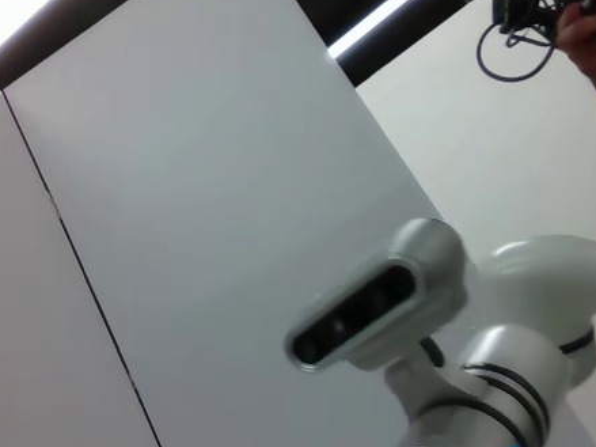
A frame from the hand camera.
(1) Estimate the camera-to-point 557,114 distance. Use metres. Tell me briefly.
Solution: That's 2.803m.
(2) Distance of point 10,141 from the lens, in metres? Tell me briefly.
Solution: It's 1.097m away.
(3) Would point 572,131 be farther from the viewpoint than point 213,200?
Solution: yes
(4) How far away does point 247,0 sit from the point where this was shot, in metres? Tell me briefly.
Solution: Looks like 1.087m.
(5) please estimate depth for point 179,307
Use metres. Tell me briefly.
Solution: 0.989m.
